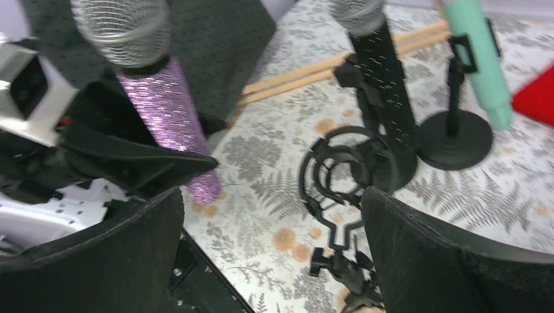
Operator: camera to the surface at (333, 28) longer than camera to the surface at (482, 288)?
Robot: Yes
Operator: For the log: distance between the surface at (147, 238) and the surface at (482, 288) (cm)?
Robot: 9.5
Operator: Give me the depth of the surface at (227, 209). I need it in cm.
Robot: 60.9
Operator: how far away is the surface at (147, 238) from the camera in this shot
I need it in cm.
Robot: 10.5
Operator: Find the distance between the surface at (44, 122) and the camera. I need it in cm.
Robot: 23.9
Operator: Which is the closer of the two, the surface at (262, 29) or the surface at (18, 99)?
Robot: surface at (18, 99)
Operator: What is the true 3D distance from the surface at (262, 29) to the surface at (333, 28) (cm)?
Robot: 18.1
